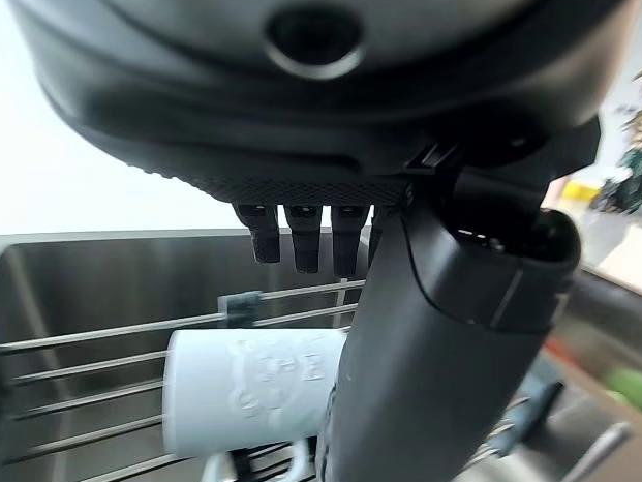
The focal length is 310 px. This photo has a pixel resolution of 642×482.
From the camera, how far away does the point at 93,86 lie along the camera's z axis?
4.9 centimetres

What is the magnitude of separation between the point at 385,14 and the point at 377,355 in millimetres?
66

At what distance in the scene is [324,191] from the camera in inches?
3.20

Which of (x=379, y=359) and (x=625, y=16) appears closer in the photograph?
(x=625, y=16)

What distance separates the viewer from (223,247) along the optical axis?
0.372 m

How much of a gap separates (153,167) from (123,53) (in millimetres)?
26

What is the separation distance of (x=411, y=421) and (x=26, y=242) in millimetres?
361

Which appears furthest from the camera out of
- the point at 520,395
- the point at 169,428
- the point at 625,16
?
the point at 520,395

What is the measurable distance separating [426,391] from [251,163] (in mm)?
63

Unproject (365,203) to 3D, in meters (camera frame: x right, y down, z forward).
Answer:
(0.012, -0.010, 0.085)

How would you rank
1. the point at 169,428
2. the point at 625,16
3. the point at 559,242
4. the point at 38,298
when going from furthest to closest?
1. the point at 38,298
2. the point at 169,428
3. the point at 559,242
4. the point at 625,16

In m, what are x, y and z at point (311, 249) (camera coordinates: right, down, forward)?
(-0.004, 0.005, 0.153)

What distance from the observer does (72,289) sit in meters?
0.317

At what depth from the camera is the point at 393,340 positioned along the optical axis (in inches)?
2.75

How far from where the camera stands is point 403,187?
7.4 cm

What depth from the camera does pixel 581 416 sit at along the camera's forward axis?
19.0 centimetres

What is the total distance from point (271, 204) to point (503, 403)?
78 mm

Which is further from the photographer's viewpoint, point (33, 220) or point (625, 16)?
point (33, 220)

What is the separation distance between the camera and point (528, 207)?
0.062 metres

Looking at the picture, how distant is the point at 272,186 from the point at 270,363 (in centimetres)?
9.6

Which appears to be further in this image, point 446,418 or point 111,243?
point 111,243

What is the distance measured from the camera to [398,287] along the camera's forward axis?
0.067m

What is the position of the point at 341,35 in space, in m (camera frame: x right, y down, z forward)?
(0.003, -0.027, 0.042)
